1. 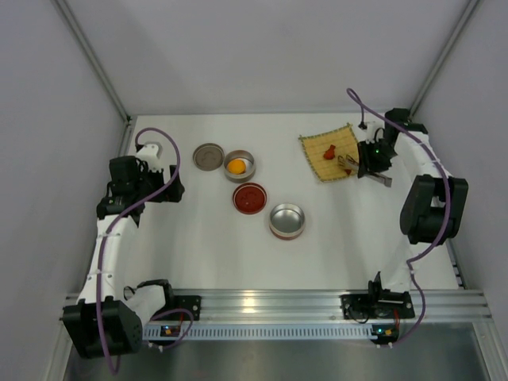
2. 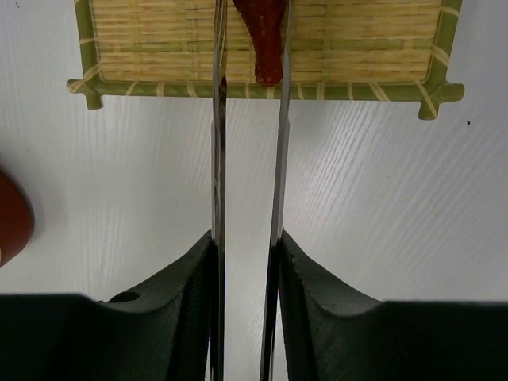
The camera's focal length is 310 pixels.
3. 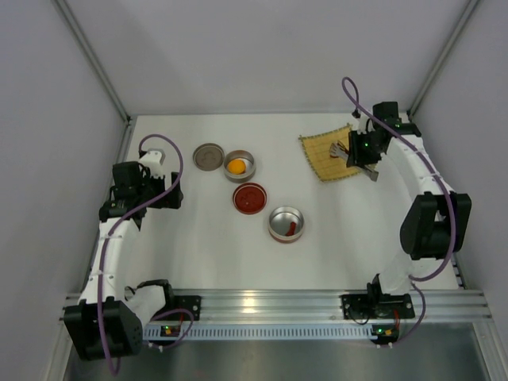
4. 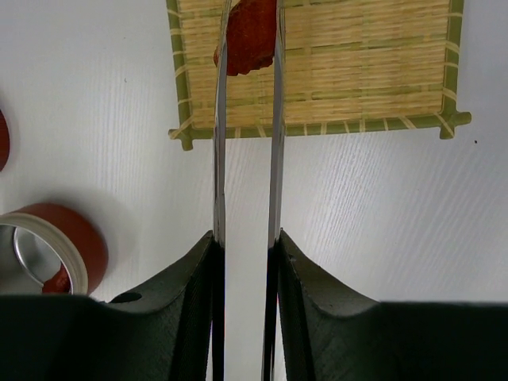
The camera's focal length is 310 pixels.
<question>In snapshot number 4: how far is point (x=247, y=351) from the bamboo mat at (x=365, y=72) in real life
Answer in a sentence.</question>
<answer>The real-world distance between the bamboo mat at (x=365, y=72) and point (x=247, y=351) is approximately 307 mm.</answer>
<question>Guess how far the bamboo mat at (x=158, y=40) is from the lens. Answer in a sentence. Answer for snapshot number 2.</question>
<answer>Seen from the camera, the bamboo mat at (x=158, y=40) lies at a depth of 186 mm.</answer>
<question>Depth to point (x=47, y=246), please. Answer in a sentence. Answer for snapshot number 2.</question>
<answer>Point (x=47, y=246) is at a depth of 303 mm.</answer>
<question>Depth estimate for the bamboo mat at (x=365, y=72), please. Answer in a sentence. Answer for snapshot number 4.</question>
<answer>The z-distance from the camera to the bamboo mat at (x=365, y=72) is 234 mm.</answer>
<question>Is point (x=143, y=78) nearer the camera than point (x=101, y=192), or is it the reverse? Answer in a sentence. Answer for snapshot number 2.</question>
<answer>When point (x=143, y=78) and point (x=101, y=192) are compared by distance to the camera, the closer is point (x=143, y=78).</answer>
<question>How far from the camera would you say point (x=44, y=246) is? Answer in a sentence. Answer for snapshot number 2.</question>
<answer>The image puts point (x=44, y=246) at a depth of 303 mm.</answer>
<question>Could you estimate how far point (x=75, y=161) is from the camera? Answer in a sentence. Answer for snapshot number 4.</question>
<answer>In camera coordinates, point (x=75, y=161) has a depth of 304 mm.</answer>
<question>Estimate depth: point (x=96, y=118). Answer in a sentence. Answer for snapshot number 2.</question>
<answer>From the look of it, point (x=96, y=118) is 228 mm from the camera.</answer>
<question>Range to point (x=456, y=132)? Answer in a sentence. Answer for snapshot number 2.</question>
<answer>Seen from the camera, point (x=456, y=132) lies at a depth of 188 mm.</answer>
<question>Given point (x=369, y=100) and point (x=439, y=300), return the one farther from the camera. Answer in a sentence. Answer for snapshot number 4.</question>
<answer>Of point (x=369, y=100) and point (x=439, y=300), the camera is farther from point (x=439, y=300).</answer>
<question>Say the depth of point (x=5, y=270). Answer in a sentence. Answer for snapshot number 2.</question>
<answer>Point (x=5, y=270) appears at a camera distance of 333 mm.</answer>
